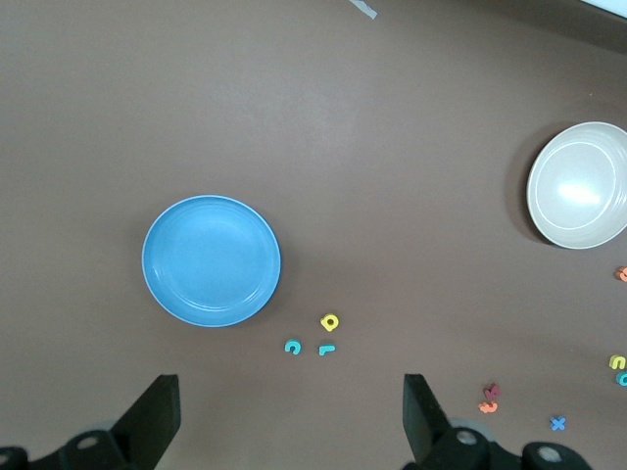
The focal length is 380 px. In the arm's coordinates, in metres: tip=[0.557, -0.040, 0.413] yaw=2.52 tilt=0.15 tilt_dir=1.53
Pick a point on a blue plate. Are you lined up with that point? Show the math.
Blue plate: at (210, 255)
Spot straight below the gripper: (285, 221)
Offset right in the picture ≈ -0.115 m
Offset up in the picture ≈ -0.047 m
Picture right, in the arm's axes = (cos(yaw), sin(yaw)) = (cos(2.52), sin(2.52)) = (-0.813, 0.582)
Picture up, in the arm's axes = (-sin(yaw), cos(yaw)) = (-0.582, -0.813)
Move = offset right × picture right + offset up × picture up = -0.115 × (-0.813, 0.582) + (-0.047) × (-0.582, -0.813) = (0.121, -0.029) m
Target = tip + move = (0.557, -0.040) + (0.121, -0.029) = (0.678, -0.069) m
Distance to move = √(0.121² + (-0.029)²) = 0.124 m
Lined up (within 0.02 m)? 0.124 ≥ 0.02, so no
